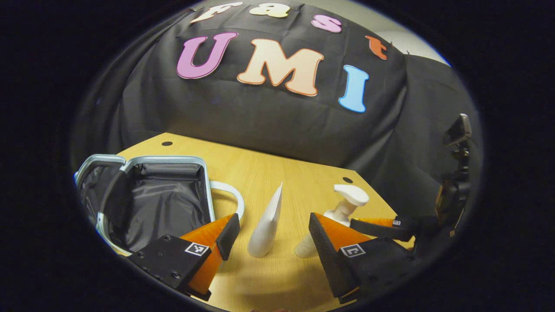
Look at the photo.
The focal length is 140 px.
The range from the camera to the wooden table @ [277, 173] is 19 inches.
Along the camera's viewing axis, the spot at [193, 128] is 23 inches out.
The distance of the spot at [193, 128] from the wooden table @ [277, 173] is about 19 inches.
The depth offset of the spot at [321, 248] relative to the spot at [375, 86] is -16 inches.
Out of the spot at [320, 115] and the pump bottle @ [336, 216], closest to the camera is the pump bottle @ [336, 216].
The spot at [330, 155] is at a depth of 26 inches.
